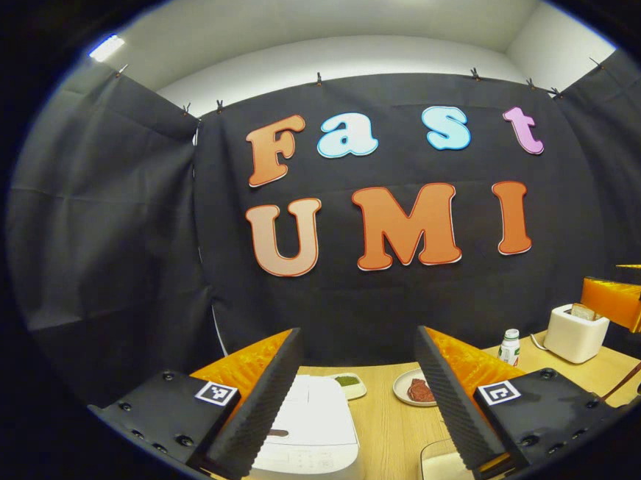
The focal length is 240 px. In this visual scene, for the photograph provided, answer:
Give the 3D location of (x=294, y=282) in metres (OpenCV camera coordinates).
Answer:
(-0.092, 0.168, 0.807)

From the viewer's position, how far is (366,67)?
0.808 m

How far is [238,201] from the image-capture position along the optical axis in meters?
0.970

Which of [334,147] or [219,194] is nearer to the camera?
[334,147]

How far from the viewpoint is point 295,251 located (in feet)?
2.869

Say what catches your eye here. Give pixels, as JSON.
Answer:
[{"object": "cooker", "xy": [313, 433]}, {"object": "table", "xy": [394, 433]}]

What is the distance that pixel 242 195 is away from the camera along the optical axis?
0.943 meters

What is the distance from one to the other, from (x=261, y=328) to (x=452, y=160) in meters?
1.111

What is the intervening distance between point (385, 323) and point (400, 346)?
0.397 ft

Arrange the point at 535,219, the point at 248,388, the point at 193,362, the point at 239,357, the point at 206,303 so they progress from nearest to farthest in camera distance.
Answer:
the point at 248,388 < the point at 239,357 < the point at 535,219 < the point at 193,362 < the point at 206,303

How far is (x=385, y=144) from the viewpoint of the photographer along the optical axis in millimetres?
771

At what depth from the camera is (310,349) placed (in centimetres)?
79.0

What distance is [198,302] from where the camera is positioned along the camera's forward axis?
0.959m

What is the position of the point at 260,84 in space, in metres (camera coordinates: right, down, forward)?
(-0.343, -0.888, 0.925)

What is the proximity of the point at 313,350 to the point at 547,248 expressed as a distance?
1048mm

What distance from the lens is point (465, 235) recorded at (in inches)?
27.05

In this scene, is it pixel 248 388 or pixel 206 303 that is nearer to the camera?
pixel 248 388

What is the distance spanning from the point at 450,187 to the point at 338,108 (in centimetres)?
56.8
